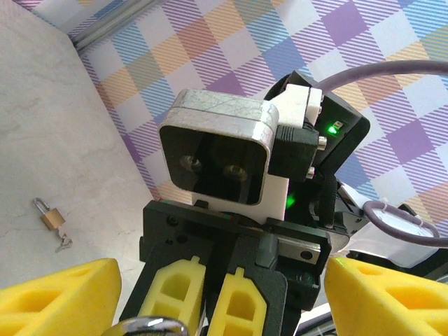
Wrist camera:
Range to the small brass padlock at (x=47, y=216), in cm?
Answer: 35.9
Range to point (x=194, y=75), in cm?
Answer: 77.4
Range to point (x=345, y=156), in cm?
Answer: 20.0
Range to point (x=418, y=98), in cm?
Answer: 69.0
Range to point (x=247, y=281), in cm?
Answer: 11.2
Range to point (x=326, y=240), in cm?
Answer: 13.8
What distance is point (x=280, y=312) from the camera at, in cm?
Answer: 10.5
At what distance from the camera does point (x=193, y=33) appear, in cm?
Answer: 76.9
